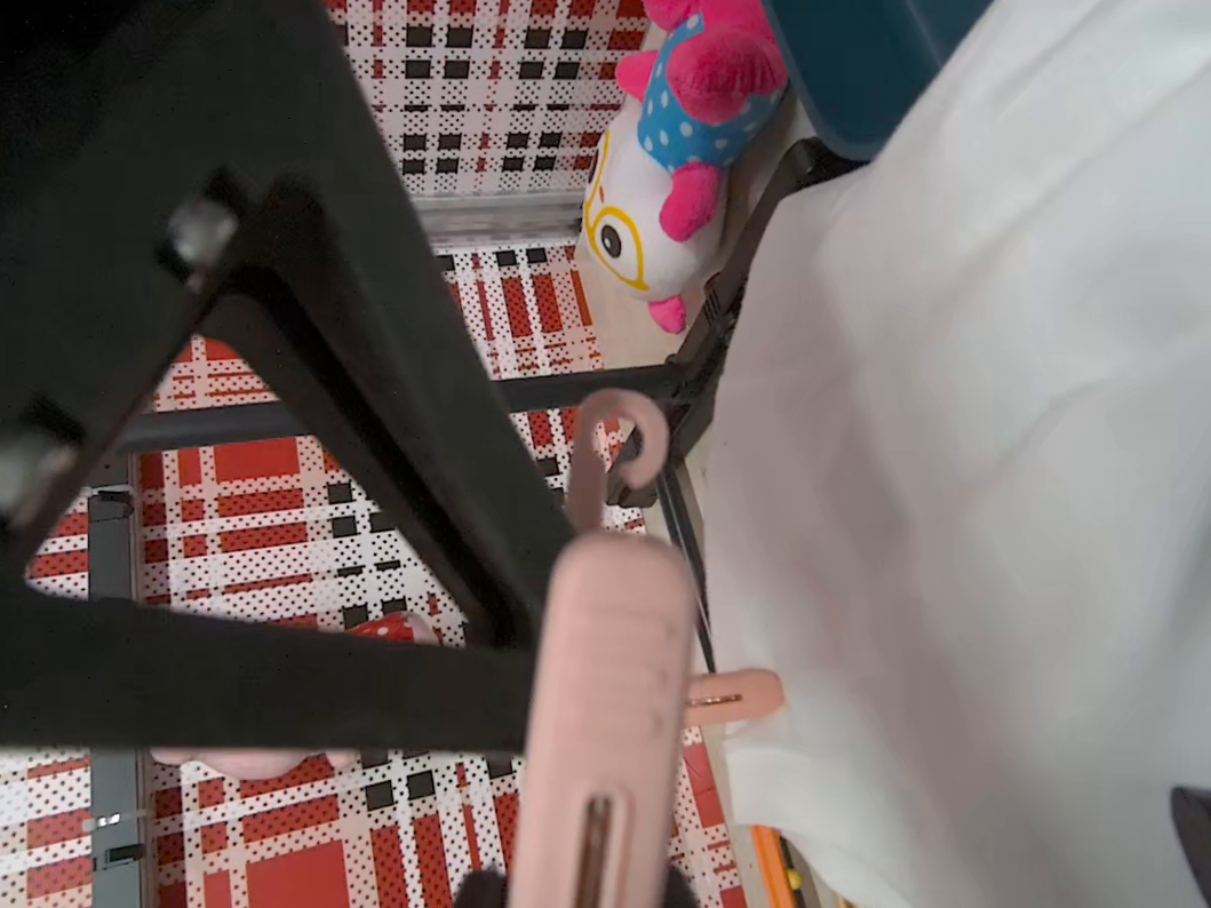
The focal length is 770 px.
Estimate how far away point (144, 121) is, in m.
0.055
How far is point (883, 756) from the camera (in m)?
0.211
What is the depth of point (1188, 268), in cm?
11.0
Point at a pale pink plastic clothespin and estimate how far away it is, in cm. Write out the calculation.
Pixel: (589, 861)
Opposite edges: (529, 770), (673, 790)
Apparent span = √((673 − 529)² + (790 − 770)²) = 145 px
Physical span ≈ 1.3 cm
Distance from the camera = focal length × physical span / apparent span = 770 × 1.3 / 145 = 6.9 cm
